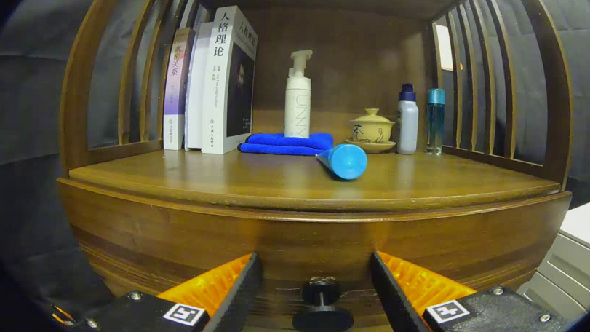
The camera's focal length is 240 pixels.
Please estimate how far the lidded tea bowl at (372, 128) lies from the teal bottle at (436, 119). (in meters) about 0.144 meters
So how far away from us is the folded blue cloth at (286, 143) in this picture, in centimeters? about 35.2 centimeters
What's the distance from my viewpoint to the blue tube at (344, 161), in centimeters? about 20.3 centimeters
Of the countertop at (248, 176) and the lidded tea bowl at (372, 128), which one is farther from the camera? the lidded tea bowl
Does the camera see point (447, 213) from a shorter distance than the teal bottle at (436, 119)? yes
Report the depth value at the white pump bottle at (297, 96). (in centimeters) about 37.8 centimeters
